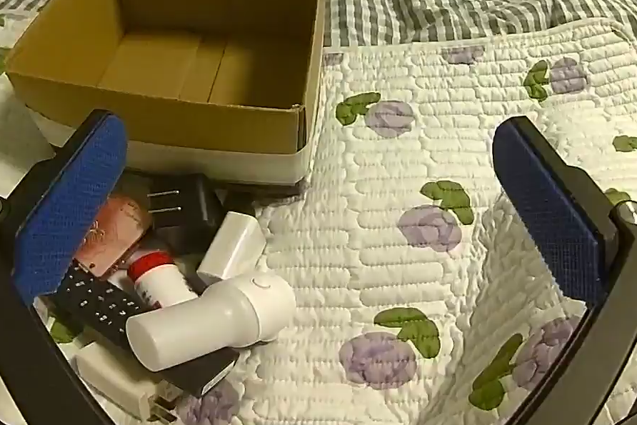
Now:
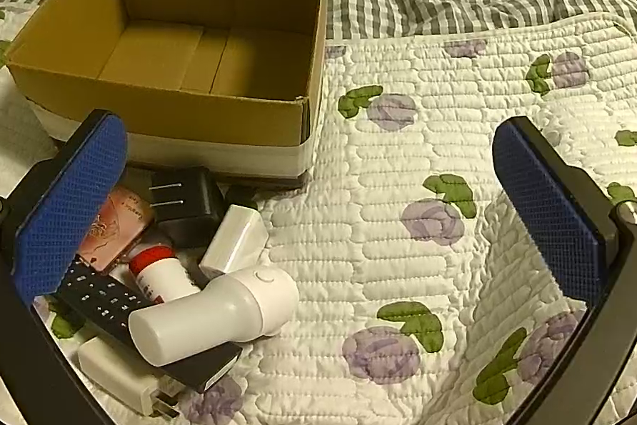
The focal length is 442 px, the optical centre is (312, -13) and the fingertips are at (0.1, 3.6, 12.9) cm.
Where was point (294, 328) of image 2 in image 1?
[291, 333]
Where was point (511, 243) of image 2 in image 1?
[508, 249]
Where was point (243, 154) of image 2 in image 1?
[241, 161]
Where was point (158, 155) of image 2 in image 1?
[156, 162]
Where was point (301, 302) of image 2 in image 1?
[298, 308]
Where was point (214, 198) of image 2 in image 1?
[212, 205]
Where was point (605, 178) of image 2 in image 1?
[602, 183]
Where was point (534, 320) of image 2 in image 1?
[530, 326]
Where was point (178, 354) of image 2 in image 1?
[175, 359]
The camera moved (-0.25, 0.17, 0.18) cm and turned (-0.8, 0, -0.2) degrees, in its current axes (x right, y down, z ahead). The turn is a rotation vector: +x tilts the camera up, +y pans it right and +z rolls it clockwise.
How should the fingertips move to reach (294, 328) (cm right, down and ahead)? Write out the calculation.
In image 1: (291, 333)
Lens distortion: too large to triangulate
Estimated depth ≈ 21.4 cm
Right of the camera ≈ -1.1 cm
Down from the camera ≈ 21.1 cm
Offset = (right, down, depth) - fingertips = (-1.1, 21.1, 21.4) - (0.1, 3.6, 12.9) = (-1.2, 17.5, 8.5) cm
Between the fingers? no
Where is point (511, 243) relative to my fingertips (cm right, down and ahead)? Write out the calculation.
In image 1: (508, 249)
Lens distortion: too large to triangulate
Estimated depth ≈ 24.4 cm
Right of the camera ≈ 13.7 cm
Down from the camera ≈ 17.6 cm
Offset = (right, down, depth) - fingertips = (13.7, 17.6, 24.4) - (0.1, 3.6, 12.9) = (13.6, 14.0, 11.5) cm
Between the fingers? no
